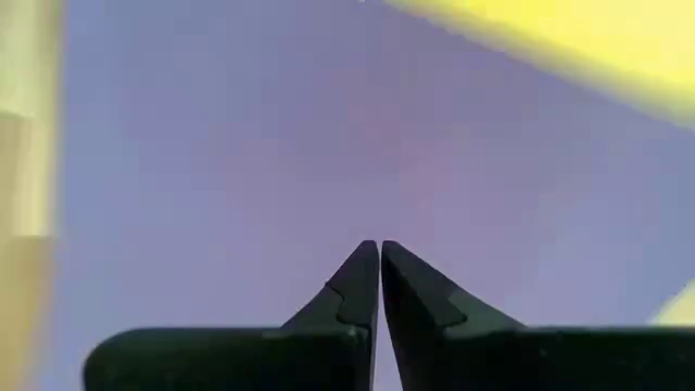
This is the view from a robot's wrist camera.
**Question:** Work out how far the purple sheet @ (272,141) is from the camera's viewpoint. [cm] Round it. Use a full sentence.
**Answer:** Looking through the camera, the purple sheet @ (272,141) is about 16 cm away.

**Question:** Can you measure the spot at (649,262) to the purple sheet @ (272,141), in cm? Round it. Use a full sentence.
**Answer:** The segment joining the spot at (649,262) and the purple sheet @ (272,141) has a length of 21 cm.

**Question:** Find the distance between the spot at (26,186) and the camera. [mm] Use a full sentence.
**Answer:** The distance from the camera to the spot at (26,186) is 150 mm.

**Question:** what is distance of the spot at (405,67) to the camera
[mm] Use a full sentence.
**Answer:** The spot at (405,67) appears at a camera distance of 153 mm.

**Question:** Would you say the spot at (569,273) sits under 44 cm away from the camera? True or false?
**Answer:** True.

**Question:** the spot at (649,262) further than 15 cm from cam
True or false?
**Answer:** True.

